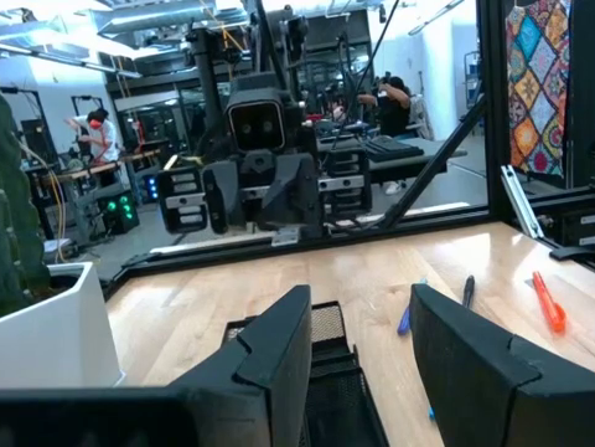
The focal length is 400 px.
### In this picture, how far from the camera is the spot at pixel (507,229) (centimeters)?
69 centimeters from the camera.

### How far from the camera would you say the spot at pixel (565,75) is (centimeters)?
Close to 316 centimeters.

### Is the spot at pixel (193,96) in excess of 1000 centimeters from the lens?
no

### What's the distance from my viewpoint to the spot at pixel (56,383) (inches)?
14 inches, roughly.

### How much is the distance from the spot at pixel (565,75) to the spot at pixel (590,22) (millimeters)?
Around 409 millimeters, point to point.

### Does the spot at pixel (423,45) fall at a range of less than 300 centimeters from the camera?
no

